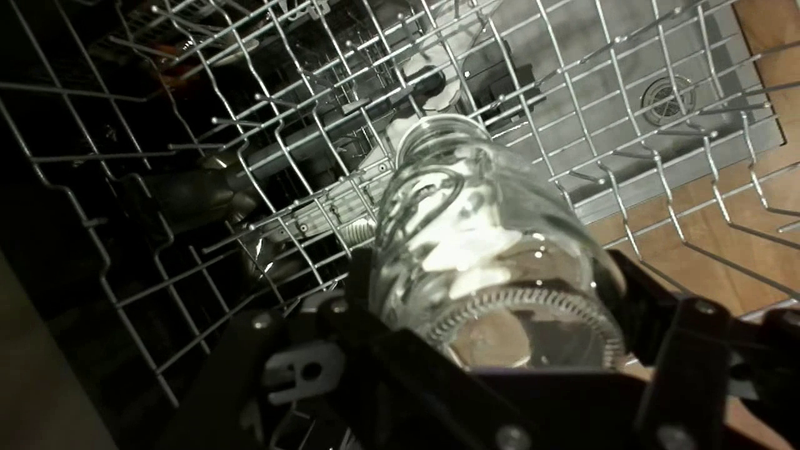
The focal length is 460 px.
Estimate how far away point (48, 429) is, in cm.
17.2
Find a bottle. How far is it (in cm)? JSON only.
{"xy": [492, 269], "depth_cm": 12.3}
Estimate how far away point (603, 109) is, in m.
0.411
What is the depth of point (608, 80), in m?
0.405
